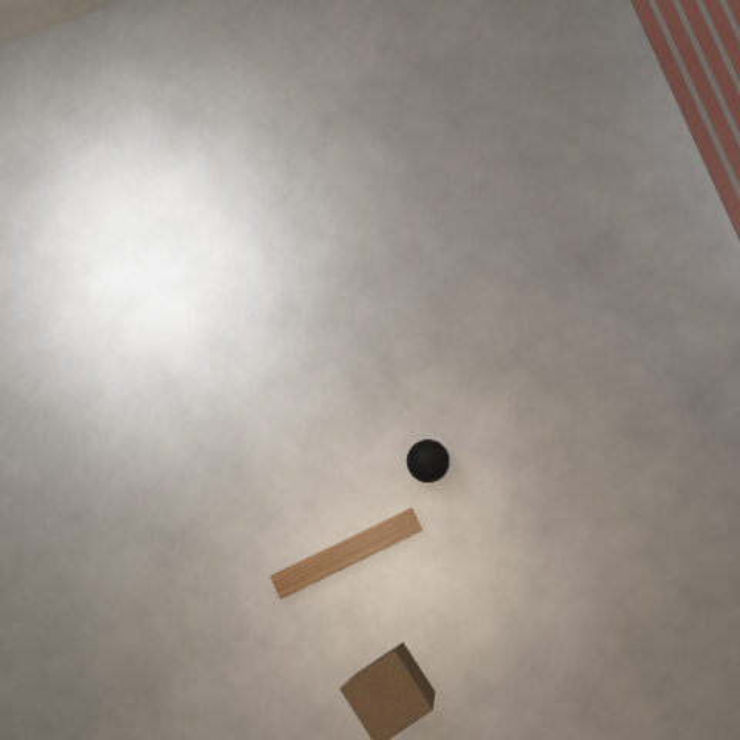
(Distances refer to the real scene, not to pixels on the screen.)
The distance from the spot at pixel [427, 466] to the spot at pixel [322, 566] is 4.8 inches.
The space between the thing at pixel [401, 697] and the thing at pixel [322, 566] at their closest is 3.0 inches.
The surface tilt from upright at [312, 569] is 90 deg.
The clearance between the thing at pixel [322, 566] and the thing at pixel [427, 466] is 0.9 inches.
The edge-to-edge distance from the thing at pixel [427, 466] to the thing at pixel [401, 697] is 5.2 inches.
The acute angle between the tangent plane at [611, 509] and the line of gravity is 90 deg.
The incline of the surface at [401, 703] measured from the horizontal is 0 deg.
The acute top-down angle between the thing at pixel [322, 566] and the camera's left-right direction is 25 deg.
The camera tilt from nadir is 10 deg.
